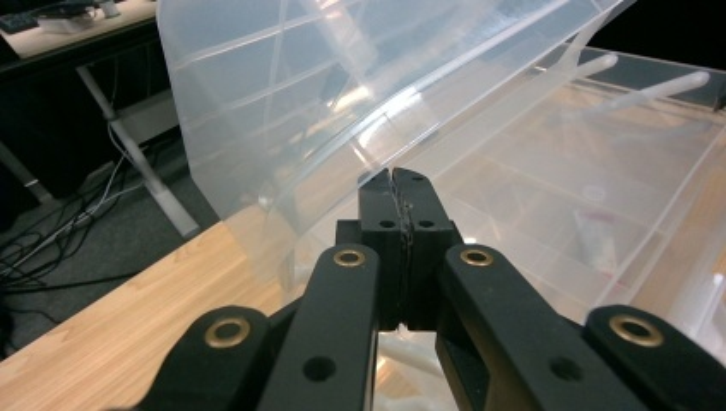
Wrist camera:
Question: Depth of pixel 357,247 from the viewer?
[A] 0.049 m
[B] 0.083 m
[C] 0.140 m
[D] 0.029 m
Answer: B

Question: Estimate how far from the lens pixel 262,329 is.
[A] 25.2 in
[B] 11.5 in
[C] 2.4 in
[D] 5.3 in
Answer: C

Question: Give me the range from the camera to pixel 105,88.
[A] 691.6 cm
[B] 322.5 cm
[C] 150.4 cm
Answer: C

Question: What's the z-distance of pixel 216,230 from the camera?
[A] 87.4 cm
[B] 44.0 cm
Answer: B

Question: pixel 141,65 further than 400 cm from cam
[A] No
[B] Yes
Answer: A

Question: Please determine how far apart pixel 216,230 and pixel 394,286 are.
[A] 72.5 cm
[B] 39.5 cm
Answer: B

